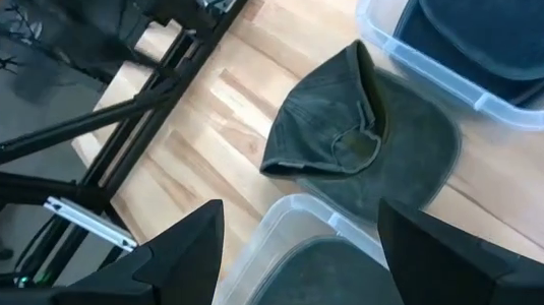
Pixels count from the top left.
**In a right-to-left scan of the image, is the hat at (364, 140) met after or before the midpoint?**
before

**To move the denim at (416, 31) farther from the frame's centre, would a right or left pan of the camera help?**
left

